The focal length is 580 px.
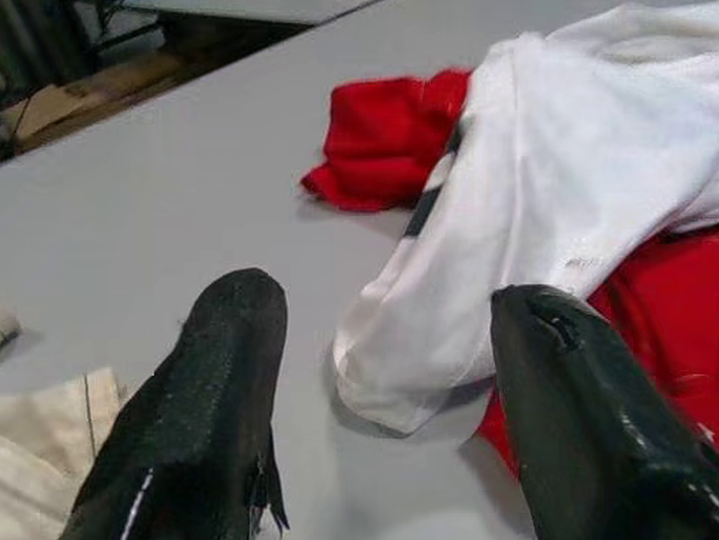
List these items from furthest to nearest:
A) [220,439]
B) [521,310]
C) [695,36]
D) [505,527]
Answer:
[695,36]
[505,527]
[521,310]
[220,439]

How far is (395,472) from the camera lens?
0.780 ft

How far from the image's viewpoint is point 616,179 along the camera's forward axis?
0.265m

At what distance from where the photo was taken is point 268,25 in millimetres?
859

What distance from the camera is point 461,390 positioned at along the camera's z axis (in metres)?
0.258

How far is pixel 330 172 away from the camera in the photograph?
1.314ft

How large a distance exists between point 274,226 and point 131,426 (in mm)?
342

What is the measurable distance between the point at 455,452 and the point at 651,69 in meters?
0.254

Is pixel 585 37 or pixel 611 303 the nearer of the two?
pixel 611 303

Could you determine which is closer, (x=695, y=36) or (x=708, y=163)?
(x=708, y=163)

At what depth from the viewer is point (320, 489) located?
0.238 m

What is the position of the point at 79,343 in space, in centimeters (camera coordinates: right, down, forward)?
(-16.6, 4.4, 33.6)

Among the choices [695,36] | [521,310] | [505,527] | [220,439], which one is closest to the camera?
[220,439]

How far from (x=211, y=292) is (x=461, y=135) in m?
0.227

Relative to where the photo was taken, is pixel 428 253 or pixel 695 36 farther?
pixel 695 36

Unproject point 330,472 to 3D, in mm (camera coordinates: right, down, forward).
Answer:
(-13, 85, 243)

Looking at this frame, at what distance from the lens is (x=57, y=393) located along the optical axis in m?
0.254

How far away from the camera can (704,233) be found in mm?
254

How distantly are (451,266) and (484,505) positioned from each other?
0.303ft

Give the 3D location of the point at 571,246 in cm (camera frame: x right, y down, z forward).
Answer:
(8.8, -1.0, 24.3)

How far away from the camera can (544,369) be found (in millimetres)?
77

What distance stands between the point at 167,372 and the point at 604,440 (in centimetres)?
5.0

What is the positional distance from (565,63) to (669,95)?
6.3cm
